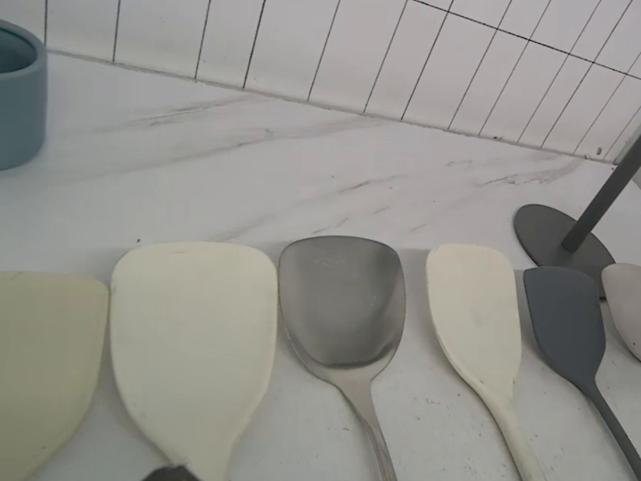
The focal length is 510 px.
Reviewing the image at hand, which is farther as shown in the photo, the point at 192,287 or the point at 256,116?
the point at 256,116

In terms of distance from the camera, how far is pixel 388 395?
14.17 inches

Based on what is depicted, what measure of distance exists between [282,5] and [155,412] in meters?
0.414

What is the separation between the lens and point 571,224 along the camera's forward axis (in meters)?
0.598

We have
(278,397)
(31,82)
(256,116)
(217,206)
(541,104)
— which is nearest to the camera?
(278,397)

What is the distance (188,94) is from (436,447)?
0.376 m

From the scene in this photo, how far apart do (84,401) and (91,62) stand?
0.330 m

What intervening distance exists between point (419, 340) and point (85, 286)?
0.753 feet

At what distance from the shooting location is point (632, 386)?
17.30 inches

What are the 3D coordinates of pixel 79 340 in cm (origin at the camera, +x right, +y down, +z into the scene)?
(-11.7, 4.6, 28.9)

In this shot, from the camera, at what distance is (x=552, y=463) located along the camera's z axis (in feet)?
1.181

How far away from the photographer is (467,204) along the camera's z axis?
1.822ft

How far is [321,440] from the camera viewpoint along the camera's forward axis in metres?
0.323

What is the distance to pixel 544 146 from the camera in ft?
2.616

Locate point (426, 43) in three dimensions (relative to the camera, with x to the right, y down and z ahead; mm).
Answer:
(135, -232, 618)

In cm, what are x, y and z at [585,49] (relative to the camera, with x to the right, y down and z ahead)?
(38.8, -26.1, 67.9)

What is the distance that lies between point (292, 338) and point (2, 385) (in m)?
0.147

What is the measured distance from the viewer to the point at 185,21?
542mm

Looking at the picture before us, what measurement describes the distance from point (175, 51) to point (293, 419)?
0.393 metres

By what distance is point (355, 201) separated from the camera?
19.38 inches

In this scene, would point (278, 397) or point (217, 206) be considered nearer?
point (278, 397)

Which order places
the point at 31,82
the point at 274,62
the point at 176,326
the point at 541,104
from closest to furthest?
the point at 176,326, the point at 31,82, the point at 274,62, the point at 541,104

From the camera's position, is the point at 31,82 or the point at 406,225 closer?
the point at 31,82
